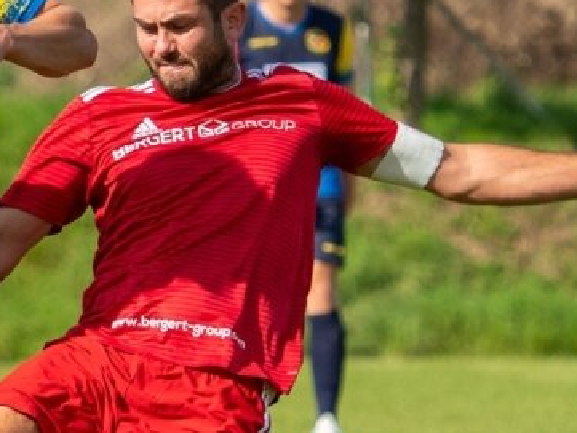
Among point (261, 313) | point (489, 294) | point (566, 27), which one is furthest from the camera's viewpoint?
point (566, 27)

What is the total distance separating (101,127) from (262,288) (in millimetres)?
677

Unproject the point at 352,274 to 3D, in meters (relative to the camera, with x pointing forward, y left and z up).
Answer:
(34.83, -0.51, -0.46)

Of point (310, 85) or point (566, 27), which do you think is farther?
point (566, 27)

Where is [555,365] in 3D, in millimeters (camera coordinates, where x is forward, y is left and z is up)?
(31826, -1941, -1081)

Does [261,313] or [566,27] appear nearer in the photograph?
[261,313]

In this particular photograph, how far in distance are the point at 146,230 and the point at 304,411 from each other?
1613 centimetres

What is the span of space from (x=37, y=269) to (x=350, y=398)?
26.2 ft

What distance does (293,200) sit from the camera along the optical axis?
10.8 meters

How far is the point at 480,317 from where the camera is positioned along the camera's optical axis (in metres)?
33.8

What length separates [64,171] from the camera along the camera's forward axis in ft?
36.3

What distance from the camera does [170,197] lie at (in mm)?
10746

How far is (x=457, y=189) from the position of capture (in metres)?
11.0

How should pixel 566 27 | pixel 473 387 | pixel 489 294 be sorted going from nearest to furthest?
pixel 473 387 → pixel 489 294 → pixel 566 27

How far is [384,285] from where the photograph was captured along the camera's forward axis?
3521 cm

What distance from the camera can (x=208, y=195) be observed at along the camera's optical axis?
1070cm

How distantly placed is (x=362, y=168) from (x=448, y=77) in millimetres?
31491

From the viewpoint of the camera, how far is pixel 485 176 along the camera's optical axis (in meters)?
10.9

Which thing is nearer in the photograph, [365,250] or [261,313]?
[261,313]

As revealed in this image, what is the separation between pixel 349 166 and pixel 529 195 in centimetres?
62

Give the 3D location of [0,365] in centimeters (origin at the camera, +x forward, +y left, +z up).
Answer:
(3265, 215, -111)

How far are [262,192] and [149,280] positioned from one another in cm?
35

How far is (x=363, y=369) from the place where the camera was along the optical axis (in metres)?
31.3
